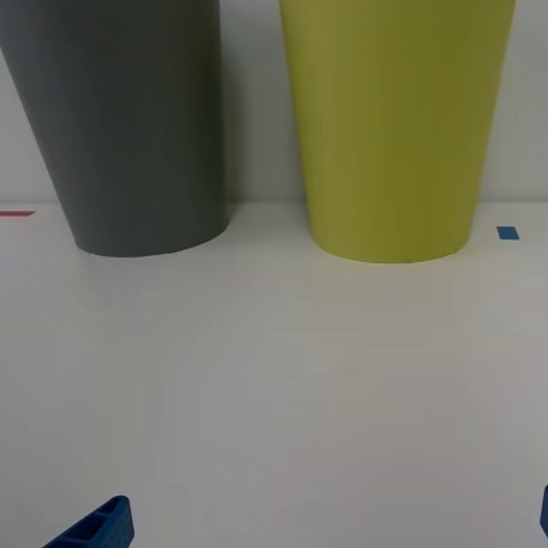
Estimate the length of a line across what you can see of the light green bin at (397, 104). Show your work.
Real size: about 16.6 cm
Edges: (295, 111), (495, 107)
Size in pixels = sqrt((495 - 295)^2 + (111 - 107)^2) = 200 px
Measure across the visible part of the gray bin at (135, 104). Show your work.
Real size: about 16.7 cm
Edges: (27, 116), (222, 109)
Size in pixels = sqrt((222 - 27)^2 + (116 - 109)^2) = 195 px
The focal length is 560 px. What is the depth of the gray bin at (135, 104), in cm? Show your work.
Distance = focal length * real size / size in pixels = 560 * 16.7 / 195 = 48.0 cm
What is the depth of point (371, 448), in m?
0.293
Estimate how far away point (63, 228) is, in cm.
60.2
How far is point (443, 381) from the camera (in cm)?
34.1
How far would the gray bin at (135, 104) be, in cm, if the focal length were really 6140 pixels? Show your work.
Distance = focal length * real size / size in pixels = 6140 * 16.7 / 195 = 525.8 cm
